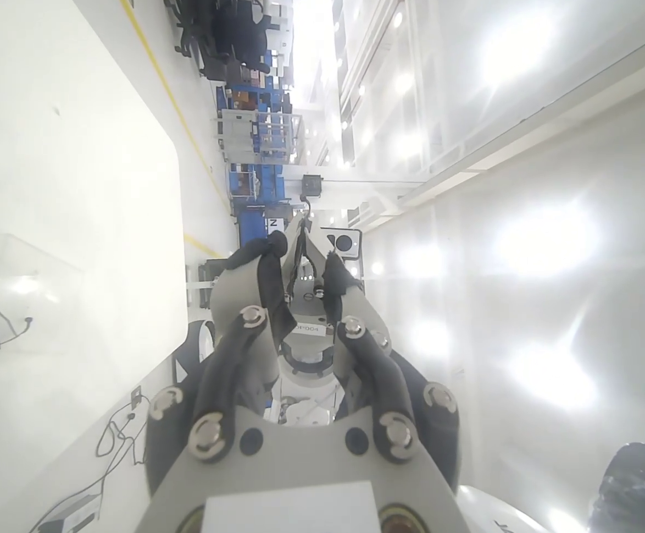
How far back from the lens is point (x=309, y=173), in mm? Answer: The camera is 6299 mm from point (x=309, y=173).
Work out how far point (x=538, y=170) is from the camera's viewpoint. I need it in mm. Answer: 3746 mm or so.
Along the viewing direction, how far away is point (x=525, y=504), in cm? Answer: Around 355.9 cm.
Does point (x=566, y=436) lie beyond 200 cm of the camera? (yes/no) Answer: yes
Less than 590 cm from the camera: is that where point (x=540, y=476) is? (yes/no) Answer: yes
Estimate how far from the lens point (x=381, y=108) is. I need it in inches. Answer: That's 234.1 in.
